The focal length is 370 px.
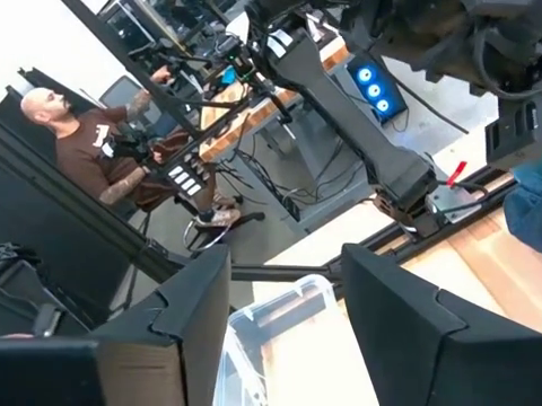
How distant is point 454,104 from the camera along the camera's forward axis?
6.783 ft

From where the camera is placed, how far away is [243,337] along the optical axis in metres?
0.596

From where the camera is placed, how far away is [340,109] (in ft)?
1.699

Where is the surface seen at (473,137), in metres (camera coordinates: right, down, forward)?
(0.378, -0.123, 0.693)

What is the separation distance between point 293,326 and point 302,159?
194.2 cm

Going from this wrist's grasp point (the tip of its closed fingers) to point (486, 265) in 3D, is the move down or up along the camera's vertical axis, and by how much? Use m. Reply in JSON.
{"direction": "down", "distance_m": 0.071}

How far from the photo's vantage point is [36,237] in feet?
8.721

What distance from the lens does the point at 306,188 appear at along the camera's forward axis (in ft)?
6.611

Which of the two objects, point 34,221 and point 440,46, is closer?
point 440,46

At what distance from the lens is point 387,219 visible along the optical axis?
0.691 metres

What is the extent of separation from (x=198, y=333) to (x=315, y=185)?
6.405ft

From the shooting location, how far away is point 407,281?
7.9 cm

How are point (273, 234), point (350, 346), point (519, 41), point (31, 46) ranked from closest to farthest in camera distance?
1. point (519, 41)
2. point (350, 346)
3. point (273, 234)
4. point (31, 46)

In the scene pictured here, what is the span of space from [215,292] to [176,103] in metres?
1.687

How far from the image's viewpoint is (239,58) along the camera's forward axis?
1.438 metres

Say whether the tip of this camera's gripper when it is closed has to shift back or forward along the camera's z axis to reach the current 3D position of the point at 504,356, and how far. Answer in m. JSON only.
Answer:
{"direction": "back", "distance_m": 0.064}

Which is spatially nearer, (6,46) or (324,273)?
(324,273)

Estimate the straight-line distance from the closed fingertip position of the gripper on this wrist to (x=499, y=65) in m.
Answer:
0.264

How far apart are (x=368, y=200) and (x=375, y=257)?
0.682m

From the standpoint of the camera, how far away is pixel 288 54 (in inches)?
19.69

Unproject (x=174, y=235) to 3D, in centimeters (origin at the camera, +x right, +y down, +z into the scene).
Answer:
(-79.2, 26.4, 298.5)

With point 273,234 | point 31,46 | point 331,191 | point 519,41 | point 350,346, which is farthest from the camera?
point 31,46

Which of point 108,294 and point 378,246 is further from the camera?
point 108,294

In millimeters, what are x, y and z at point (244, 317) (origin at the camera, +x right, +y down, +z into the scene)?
(-40, 171, 549)

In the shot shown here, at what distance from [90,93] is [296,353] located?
360.4 centimetres

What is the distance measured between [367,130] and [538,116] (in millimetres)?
275

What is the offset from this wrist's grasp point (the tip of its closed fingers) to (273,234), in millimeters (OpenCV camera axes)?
(9, 173, 2160)
